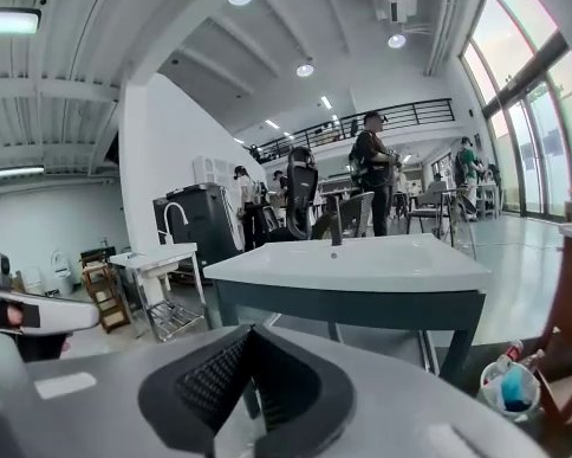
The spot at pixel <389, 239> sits two feet from the camera.
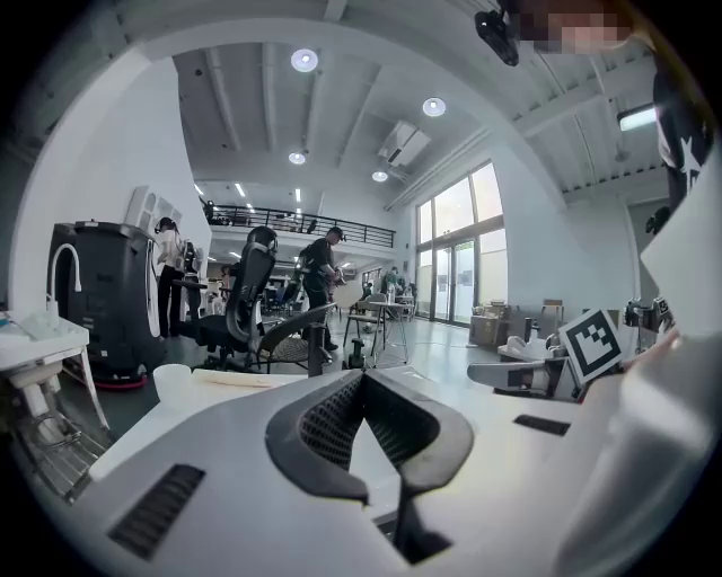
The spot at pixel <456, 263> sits fourteen feet from the camera.
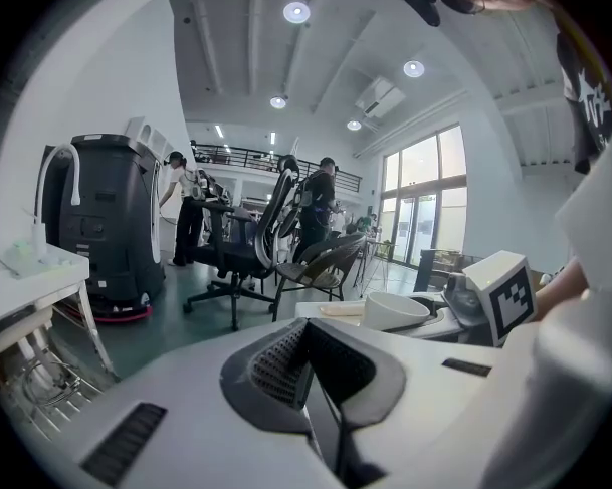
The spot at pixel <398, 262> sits fifteen feet from the camera.
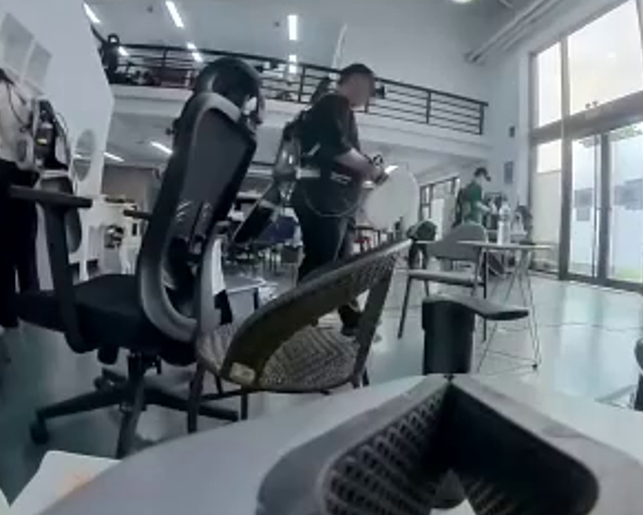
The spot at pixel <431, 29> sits seventeen feet from the camera.
